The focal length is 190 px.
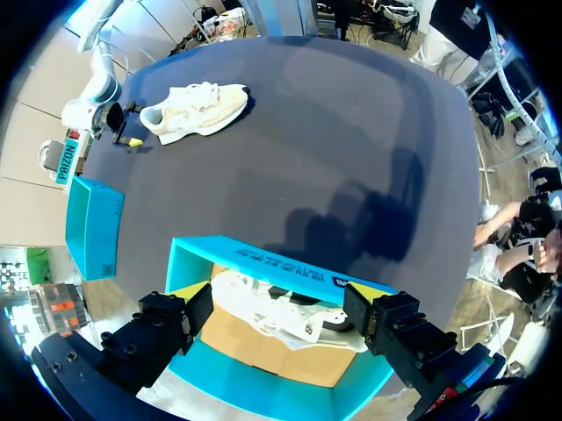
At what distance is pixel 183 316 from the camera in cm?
6.8

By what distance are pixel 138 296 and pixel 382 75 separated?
3.130 ft

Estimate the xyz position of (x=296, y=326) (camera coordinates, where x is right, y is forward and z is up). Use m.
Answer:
(0.024, 0.230, -0.159)

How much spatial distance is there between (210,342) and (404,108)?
738 millimetres

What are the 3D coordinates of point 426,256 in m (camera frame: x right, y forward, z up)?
(0.303, 0.288, -0.086)

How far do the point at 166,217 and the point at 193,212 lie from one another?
0.092 m

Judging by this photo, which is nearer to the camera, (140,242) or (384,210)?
(384,210)

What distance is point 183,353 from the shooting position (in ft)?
0.200

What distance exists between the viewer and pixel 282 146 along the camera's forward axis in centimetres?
36.2

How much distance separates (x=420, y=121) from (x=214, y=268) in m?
0.583

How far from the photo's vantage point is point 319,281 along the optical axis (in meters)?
0.239

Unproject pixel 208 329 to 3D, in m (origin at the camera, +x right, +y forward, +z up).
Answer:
(-0.168, 0.356, -0.272)

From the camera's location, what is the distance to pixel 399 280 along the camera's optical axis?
29.7 cm

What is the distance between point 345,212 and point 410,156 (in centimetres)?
19.8

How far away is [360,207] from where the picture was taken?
325 mm

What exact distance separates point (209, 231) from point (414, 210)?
0.430m

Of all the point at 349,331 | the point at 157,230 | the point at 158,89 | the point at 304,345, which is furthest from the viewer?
the point at 158,89

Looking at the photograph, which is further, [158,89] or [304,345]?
[158,89]

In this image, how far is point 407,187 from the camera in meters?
0.308

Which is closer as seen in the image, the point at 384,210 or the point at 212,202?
the point at 384,210

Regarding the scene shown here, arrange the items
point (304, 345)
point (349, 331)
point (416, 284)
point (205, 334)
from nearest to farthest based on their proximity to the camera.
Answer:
point (304, 345)
point (349, 331)
point (416, 284)
point (205, 334)

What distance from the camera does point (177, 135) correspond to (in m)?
0.399

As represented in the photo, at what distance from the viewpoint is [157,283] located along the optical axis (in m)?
0.402
